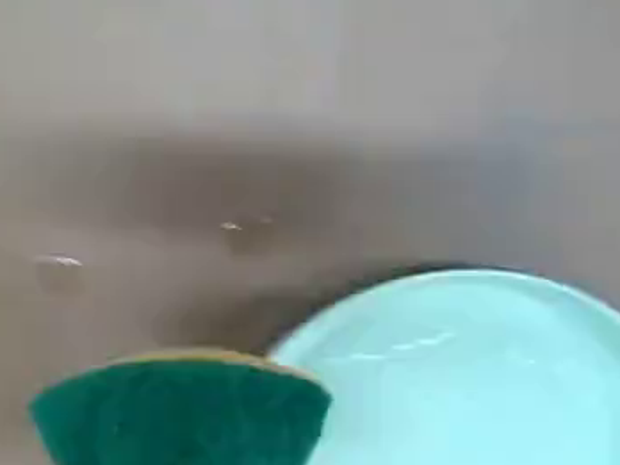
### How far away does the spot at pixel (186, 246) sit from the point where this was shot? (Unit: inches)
10.2 in

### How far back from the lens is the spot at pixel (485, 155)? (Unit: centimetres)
26.0 cm

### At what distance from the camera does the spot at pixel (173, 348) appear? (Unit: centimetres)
26.5 cm

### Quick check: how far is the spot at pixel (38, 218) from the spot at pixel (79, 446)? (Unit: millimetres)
152 mm

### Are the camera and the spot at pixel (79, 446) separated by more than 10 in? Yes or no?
No

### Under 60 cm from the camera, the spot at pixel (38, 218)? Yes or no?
Yes

